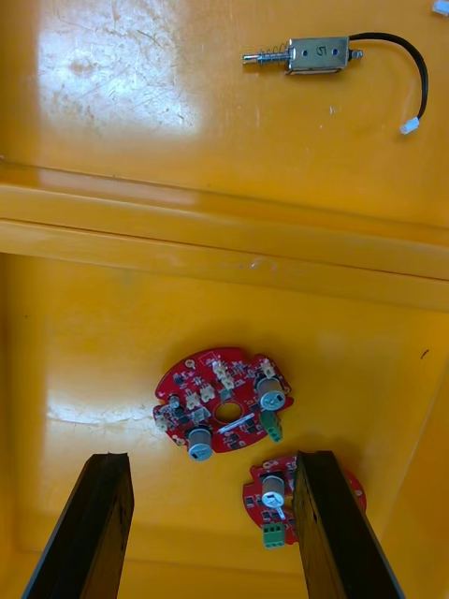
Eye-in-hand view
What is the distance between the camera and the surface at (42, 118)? Depth: 20.5 centimetres.
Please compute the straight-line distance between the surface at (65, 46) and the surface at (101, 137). I'd say 4.8 centimetres.
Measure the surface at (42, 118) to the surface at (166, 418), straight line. Approximately 20.1 centimetres.
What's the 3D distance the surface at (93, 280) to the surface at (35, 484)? approx 17.8 centimetres
